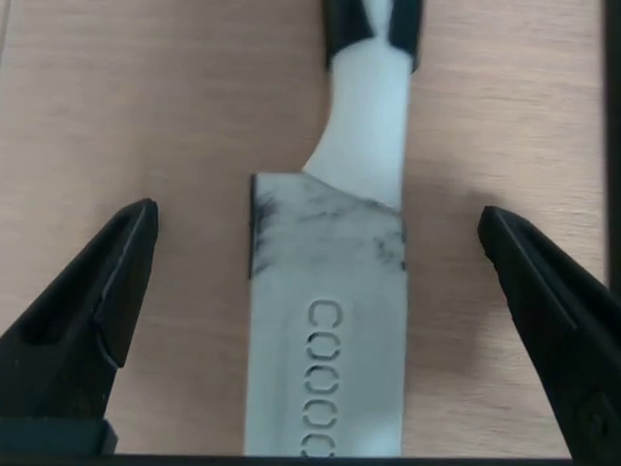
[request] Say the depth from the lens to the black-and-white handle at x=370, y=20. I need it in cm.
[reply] 12.8
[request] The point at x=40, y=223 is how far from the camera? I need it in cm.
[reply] 14.1
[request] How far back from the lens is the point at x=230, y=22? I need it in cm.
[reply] 14.9
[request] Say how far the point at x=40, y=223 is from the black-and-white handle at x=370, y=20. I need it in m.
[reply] 0.127
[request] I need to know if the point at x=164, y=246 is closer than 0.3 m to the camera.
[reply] yes
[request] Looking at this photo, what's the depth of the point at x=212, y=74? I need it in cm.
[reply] 14.6
